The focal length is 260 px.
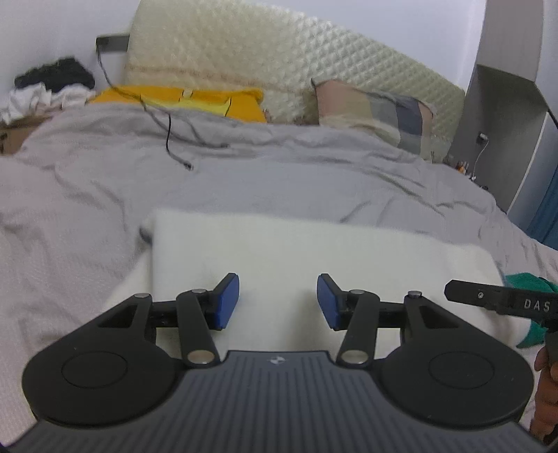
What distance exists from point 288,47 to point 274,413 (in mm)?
1149

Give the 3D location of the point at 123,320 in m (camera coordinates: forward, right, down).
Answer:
(0.079, -0.057, 0.037)

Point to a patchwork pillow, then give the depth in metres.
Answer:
(377, 108), 0.981 metres

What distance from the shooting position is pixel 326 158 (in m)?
0.662

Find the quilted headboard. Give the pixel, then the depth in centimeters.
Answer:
(279, 59), 92.6 centimeters

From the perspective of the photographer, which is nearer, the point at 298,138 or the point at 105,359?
the point at 105,359

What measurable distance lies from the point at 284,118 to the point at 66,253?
100.9 cm

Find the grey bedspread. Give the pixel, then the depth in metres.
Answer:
(244, 174), 0.496 metres

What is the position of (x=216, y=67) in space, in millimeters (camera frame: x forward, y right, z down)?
(886, -244, -605)

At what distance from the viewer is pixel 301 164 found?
23.84 inches

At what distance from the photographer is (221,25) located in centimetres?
79.8

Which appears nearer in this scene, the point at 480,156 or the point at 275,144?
the point at 275,144

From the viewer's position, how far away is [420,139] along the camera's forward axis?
1.081 meters

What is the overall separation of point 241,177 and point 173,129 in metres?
0.246

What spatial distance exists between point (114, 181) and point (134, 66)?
76.9 cm

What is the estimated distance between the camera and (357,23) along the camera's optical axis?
92.5 cm

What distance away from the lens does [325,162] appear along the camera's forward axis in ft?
2.123

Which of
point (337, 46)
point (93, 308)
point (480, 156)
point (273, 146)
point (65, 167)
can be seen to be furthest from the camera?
point (480, 156)

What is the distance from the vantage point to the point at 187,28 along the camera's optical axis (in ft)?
2.533

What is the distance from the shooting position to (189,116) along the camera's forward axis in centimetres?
61.4
